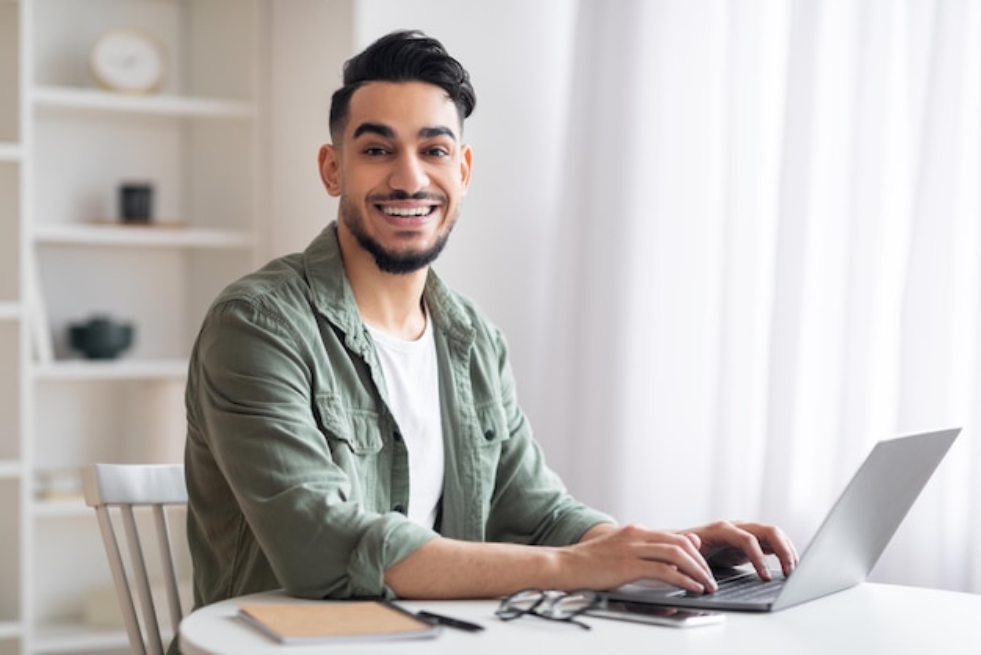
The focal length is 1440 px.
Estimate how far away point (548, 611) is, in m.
1.644
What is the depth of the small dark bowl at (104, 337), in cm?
383.8
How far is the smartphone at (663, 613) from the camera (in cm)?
159.3
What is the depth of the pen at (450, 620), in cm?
155.5
